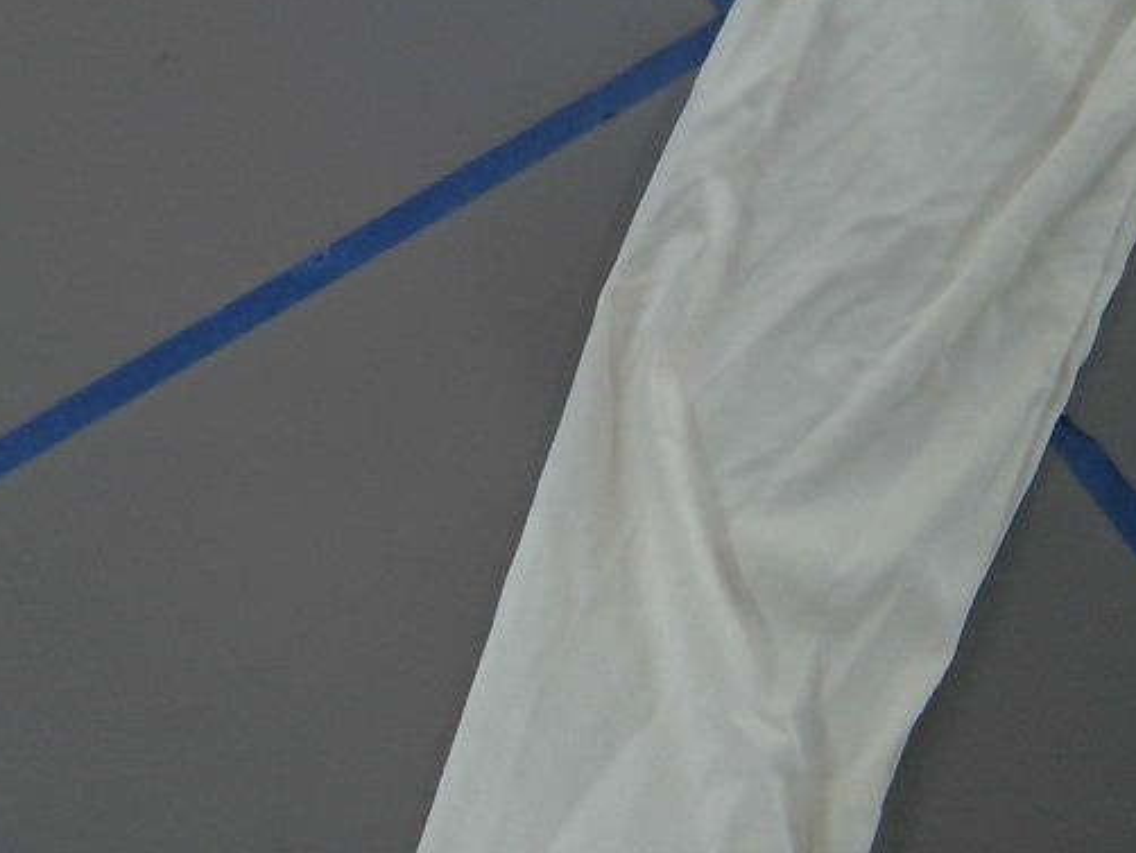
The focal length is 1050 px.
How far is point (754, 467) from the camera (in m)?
0.26
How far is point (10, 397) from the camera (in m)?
0.28
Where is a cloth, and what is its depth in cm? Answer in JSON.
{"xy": [897, 202], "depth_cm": 27.4}
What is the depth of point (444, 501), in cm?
26.9
